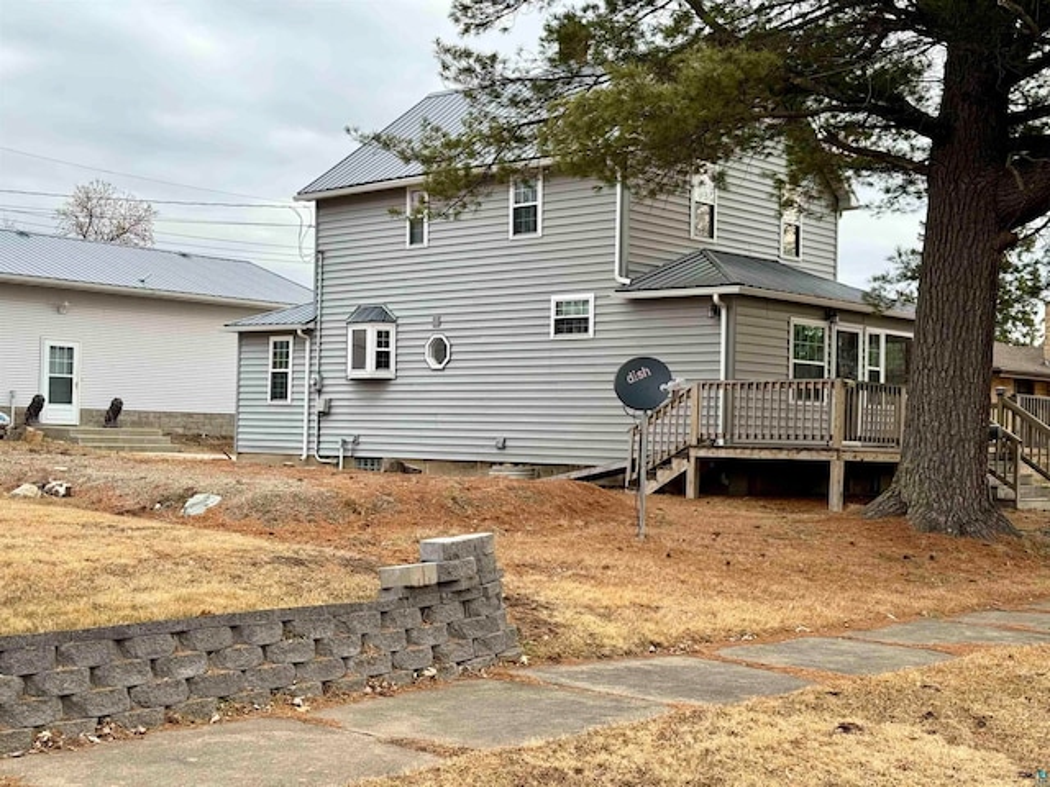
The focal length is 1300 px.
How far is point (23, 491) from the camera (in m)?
13.734
